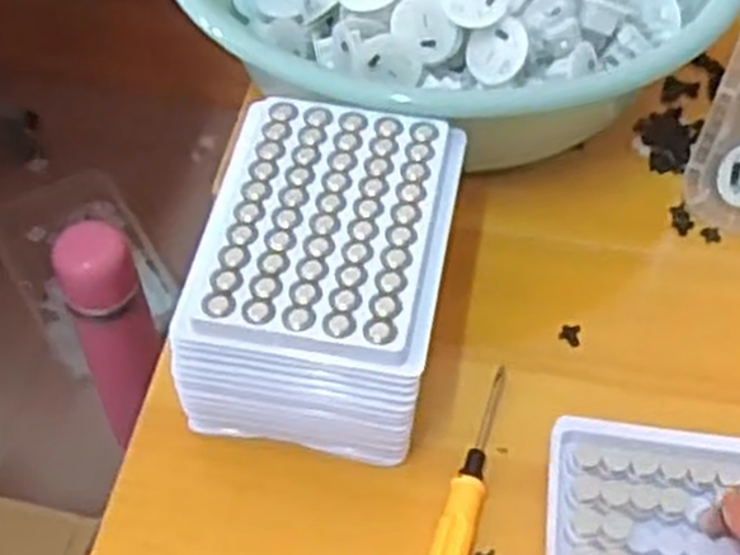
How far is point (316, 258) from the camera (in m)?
0.400
